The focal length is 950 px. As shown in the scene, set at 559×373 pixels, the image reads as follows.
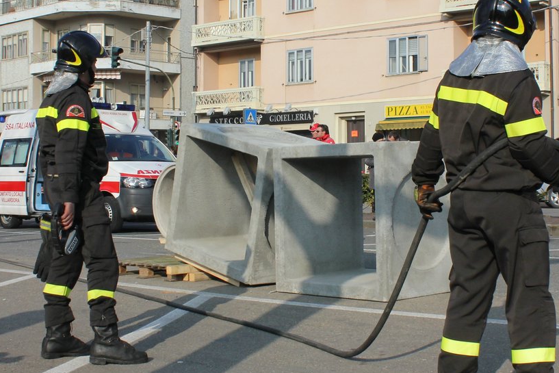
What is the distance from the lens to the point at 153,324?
7666 millimetres

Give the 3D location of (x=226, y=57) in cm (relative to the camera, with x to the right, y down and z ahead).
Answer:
(-276, -671, 4940)

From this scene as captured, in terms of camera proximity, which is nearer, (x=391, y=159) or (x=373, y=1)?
(x=391, y=159)

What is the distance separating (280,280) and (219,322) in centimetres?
151

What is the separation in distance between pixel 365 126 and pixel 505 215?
36.2 metres

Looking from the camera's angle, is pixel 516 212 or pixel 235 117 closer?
pixel 516 212

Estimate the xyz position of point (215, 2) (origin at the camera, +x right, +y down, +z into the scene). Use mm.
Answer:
(-3355, -9614, 49647)

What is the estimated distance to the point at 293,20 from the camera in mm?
43688

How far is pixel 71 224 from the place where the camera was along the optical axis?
243 inches

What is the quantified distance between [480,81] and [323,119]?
37.5 m

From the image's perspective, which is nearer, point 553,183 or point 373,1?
point 553,183

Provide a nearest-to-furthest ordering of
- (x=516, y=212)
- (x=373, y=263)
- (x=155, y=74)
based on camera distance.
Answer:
(x=516, y=212)
(x=373, y=263)
(x=155, y=74)

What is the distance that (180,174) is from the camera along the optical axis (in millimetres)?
10348

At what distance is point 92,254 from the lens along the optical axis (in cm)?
631

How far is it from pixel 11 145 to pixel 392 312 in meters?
14.0

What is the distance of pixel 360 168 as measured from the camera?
9.66 metres

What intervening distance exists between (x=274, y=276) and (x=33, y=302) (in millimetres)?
2315

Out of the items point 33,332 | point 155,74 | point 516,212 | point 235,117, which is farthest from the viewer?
point 155,74

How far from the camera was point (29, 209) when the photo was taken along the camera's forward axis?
19723 millimetres

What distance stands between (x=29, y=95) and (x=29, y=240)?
46710 mm

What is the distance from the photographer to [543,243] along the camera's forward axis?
4521 mm

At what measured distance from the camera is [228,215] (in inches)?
430

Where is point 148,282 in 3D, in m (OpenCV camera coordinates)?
(-1.39, 1.01, 10.27)
